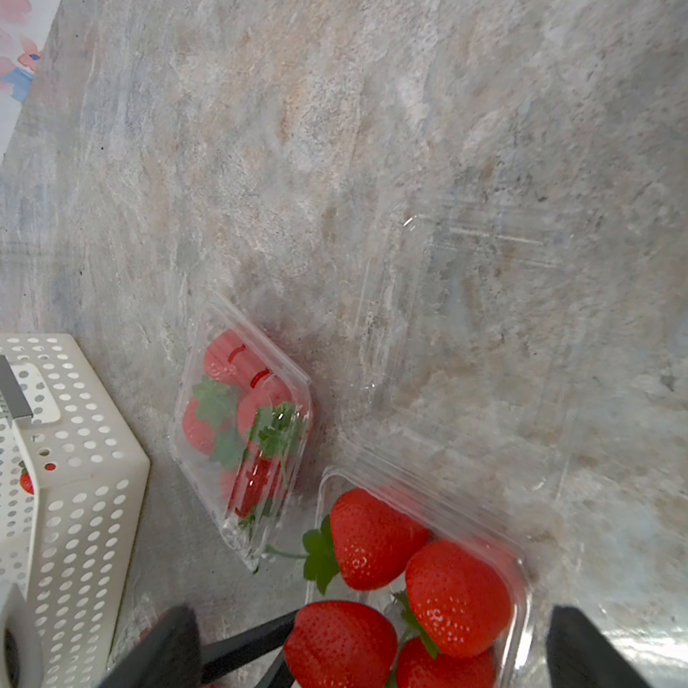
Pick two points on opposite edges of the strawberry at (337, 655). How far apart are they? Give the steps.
Real span ≈ 4.1 cm
Edge pixels: (289, 636), (388, 676)
Span in the image = sqrt((388 - 289)^2 + (676 - 636)^2) = 107 px
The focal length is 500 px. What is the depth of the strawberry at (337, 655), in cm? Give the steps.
Distance from the camera = focal length * real span / span in the image = 500 * 4.1 / 107 = 19.2 cm
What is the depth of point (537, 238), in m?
0.186
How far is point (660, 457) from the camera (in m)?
0.164
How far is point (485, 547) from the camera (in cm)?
19.8
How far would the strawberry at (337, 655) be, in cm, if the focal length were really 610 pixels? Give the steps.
Distance from the camera = focal length * real span / span in the image = 610 * 4.1 / 107 = 23.4 cm
